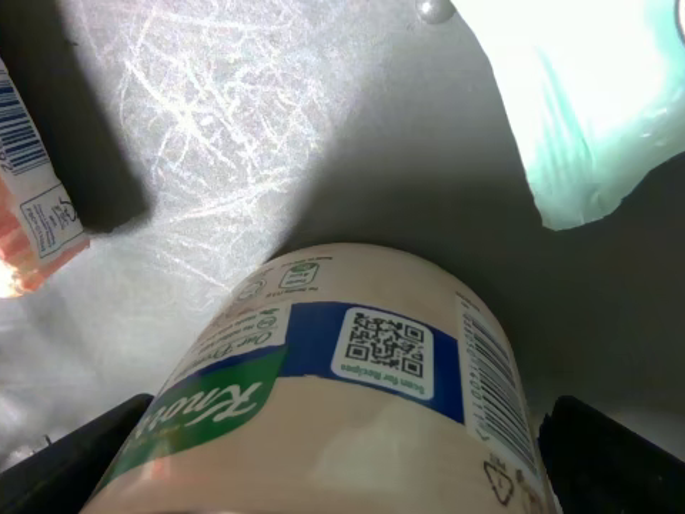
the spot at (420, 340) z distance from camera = 0.068 m
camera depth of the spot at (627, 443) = 0.070 m
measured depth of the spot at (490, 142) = 0.081 m
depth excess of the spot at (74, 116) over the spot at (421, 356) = 0.026 m
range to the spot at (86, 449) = 0.072 m
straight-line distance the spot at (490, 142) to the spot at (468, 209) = 0.013 m
